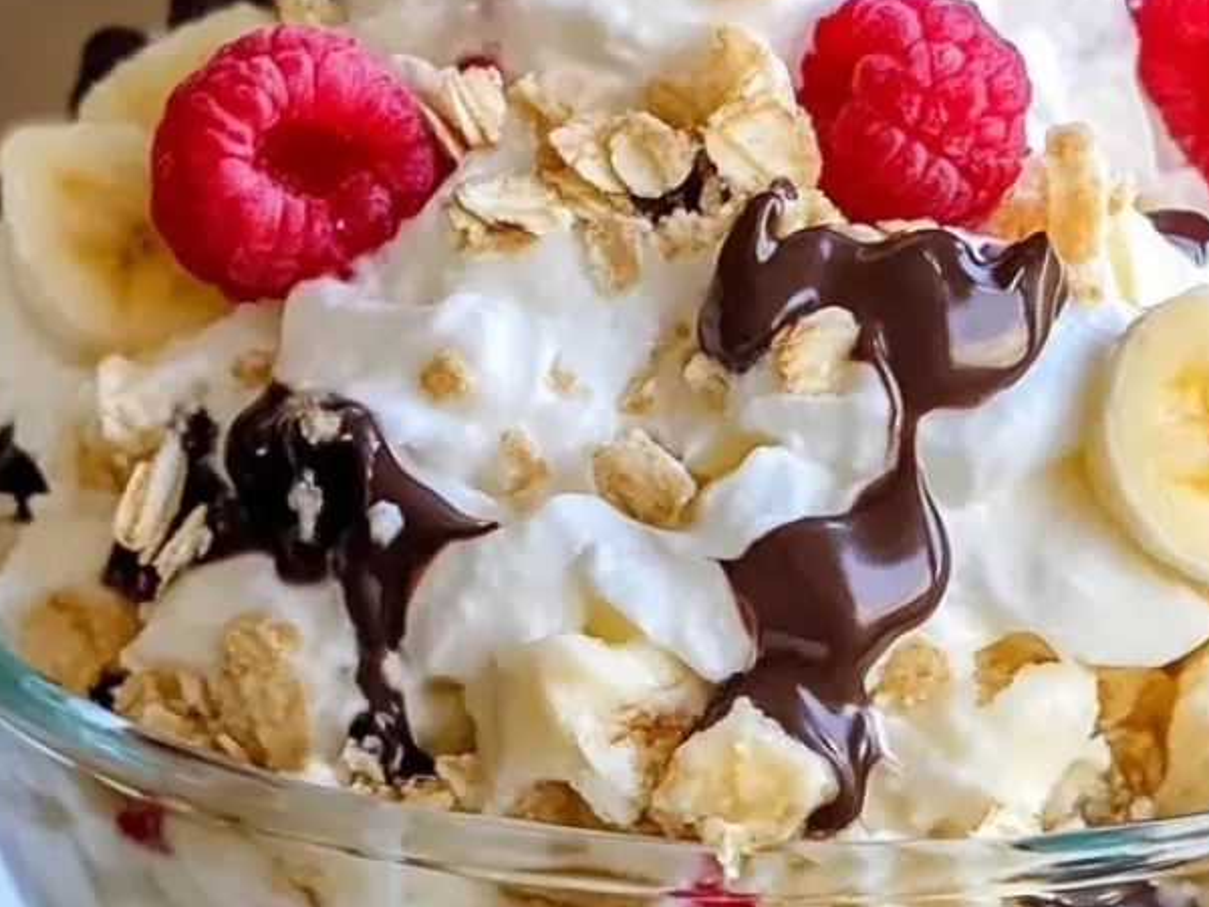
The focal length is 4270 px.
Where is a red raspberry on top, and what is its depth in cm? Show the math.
Position in the image: (289, 160)
Opposite edges: (160, 232), (410, 89)
Size in the image = √((410 − 160)² + (232 − 89)²) = 288 px
Real size ≈ 2.5 cm
Distance from the camera = focal length × real size ÷ size in the image = 4270 × 2.5 ÷ 288 = 37.1 cm
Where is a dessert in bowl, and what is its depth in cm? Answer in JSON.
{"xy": [802, 565], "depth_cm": 34.7}
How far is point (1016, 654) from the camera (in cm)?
35.2
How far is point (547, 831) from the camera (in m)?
0.340
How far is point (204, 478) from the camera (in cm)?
36.6
